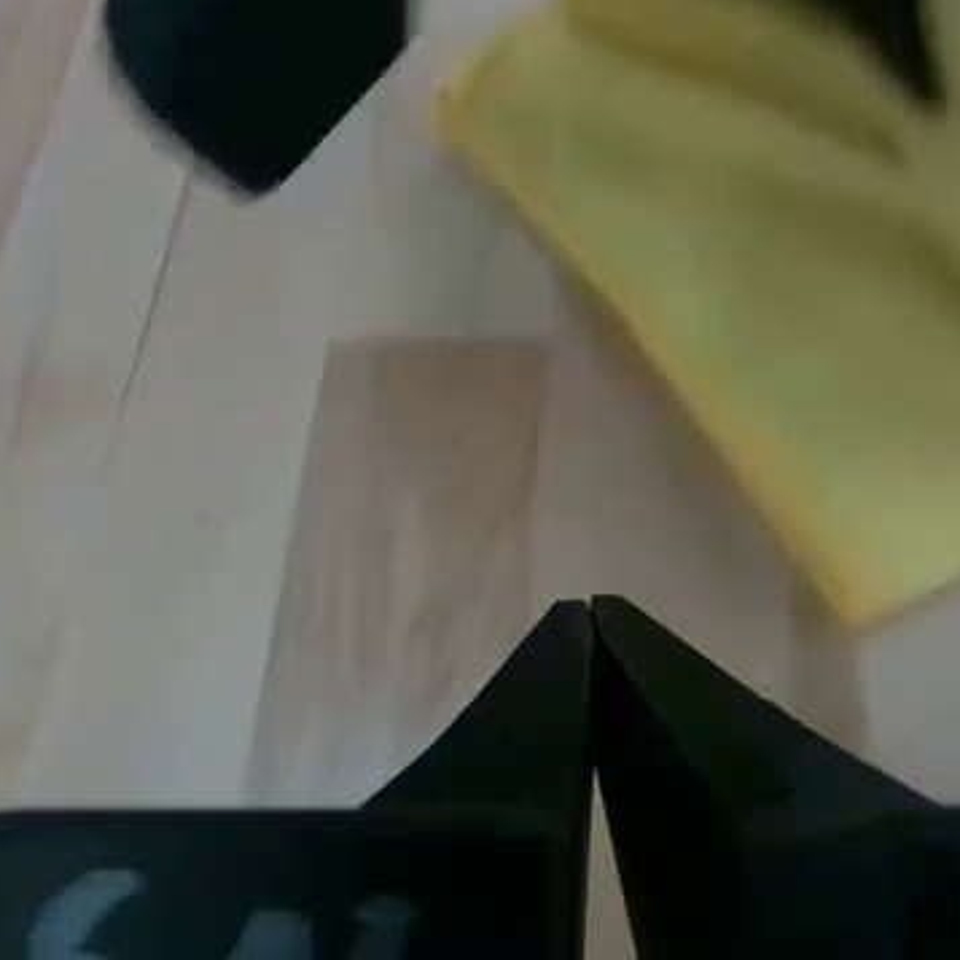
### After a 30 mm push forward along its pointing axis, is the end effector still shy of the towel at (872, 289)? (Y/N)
Y.

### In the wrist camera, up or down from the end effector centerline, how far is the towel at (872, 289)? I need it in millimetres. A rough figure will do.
Up: 36 mm.

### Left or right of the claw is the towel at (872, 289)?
Right.

